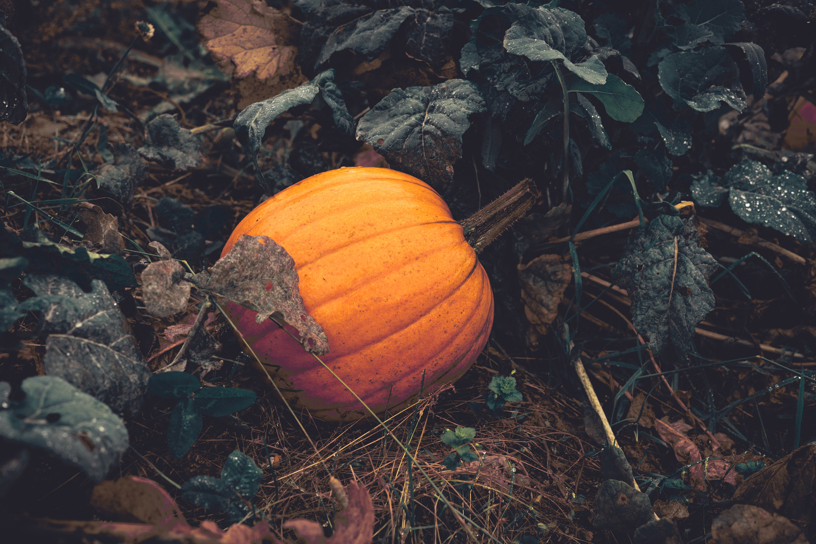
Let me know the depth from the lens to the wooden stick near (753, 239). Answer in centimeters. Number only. 56.5
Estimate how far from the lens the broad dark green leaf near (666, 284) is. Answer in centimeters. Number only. 47.1
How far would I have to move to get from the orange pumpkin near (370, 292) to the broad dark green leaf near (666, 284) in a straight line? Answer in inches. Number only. 10.4
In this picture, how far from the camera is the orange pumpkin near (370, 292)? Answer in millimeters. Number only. 422
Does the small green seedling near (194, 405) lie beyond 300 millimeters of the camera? yes
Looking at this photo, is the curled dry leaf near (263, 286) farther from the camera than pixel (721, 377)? no
